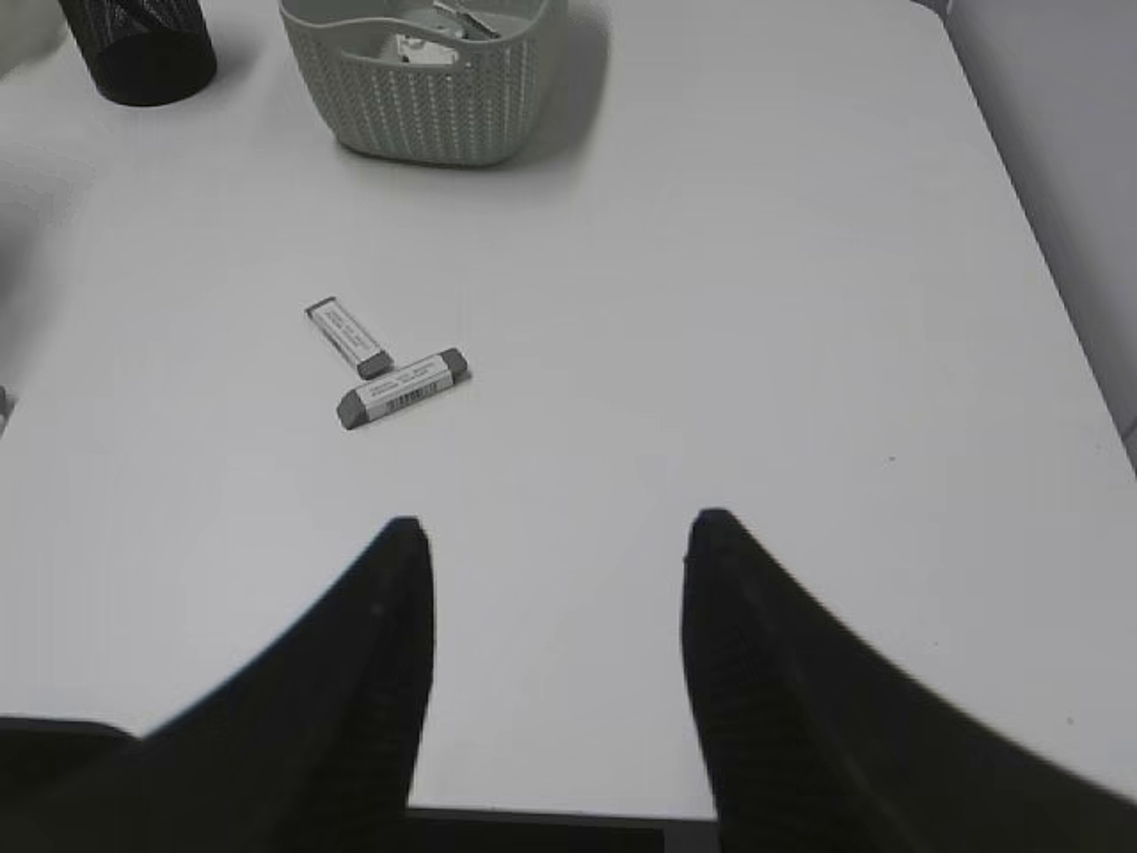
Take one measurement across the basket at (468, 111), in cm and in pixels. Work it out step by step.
True size ≈ 13.8 cm
Edge pixels: (306, 83), (549, 83)
Size in the image = 549 − 306 = 243 px
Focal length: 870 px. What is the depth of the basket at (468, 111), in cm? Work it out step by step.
Distance from the camera = focal length × true size / size in the image = 870 × 13.8 / 243 = 49.4 cm
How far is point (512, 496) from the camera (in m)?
0.389
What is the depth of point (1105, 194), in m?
0.465
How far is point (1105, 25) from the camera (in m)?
0.473
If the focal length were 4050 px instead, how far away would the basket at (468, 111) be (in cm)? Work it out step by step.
Distance from the camera = focal length × true size / size in the image = 4050 × 13.8 / 243 = 230.0 cm
